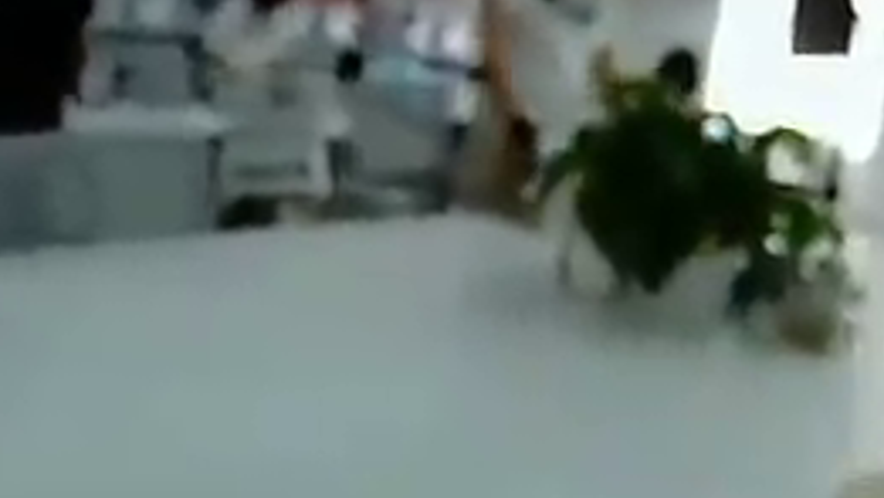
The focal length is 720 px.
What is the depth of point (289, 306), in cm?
81.1
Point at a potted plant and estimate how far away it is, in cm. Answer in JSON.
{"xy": [679, 191], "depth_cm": 81.4}
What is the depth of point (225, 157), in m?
2.802
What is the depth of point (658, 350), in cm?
82.6
